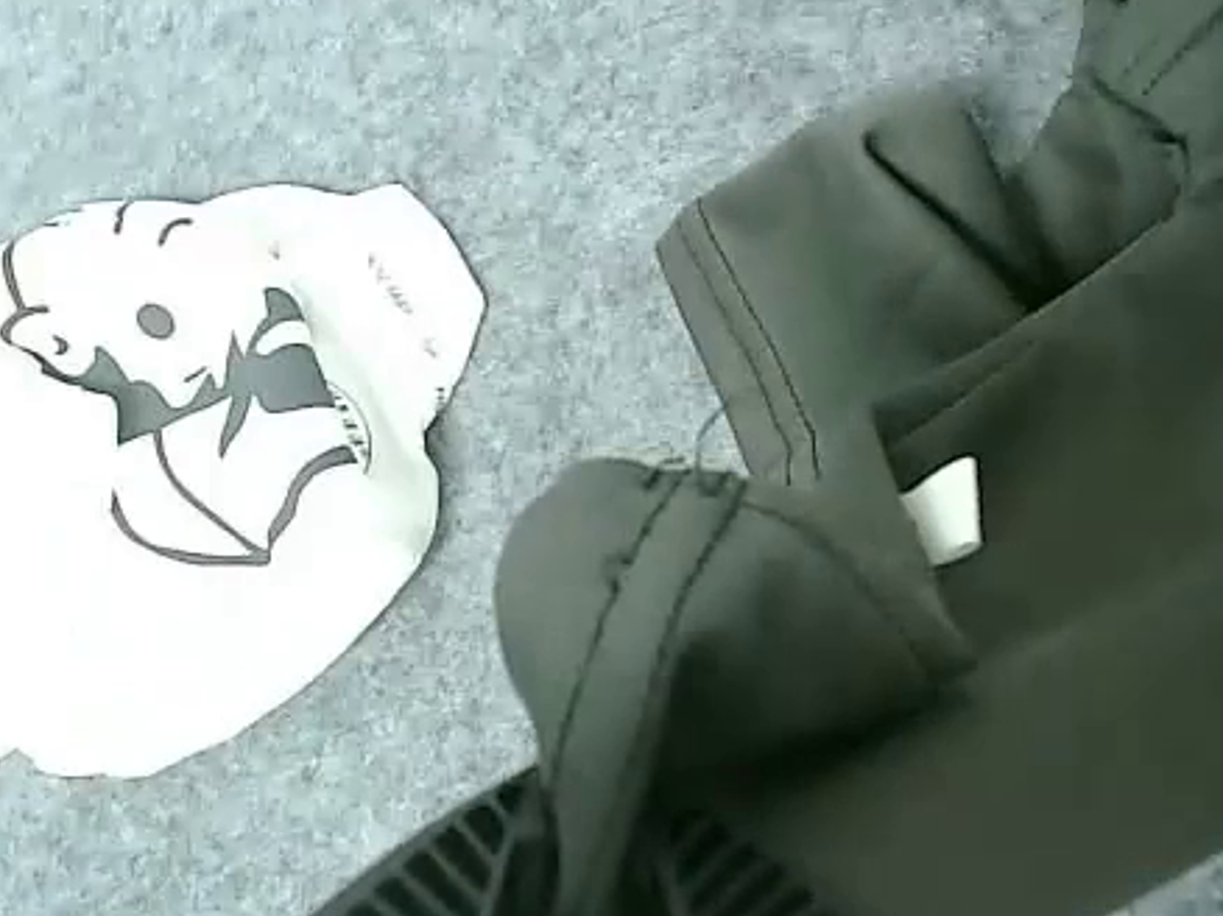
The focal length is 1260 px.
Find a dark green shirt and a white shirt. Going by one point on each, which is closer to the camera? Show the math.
Dark green shirt: pixel (1174, 476), depth ≈ 22.9 cm
White shirt: pixel (143, 534), depth ≈ 32.3 cm
Comparison: 22.9 < 32.3
Answer: dark green shirt
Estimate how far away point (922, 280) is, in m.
0.245
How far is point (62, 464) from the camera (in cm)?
32.7
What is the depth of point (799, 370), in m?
0.254
